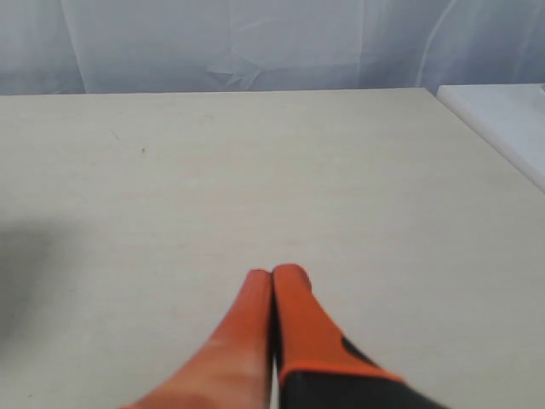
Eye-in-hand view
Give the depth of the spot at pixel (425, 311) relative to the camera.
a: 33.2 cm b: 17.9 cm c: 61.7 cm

a

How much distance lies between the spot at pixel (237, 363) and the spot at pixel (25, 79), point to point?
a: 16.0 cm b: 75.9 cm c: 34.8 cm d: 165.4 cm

b

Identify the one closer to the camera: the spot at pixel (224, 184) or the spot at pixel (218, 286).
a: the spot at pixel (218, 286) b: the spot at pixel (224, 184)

a

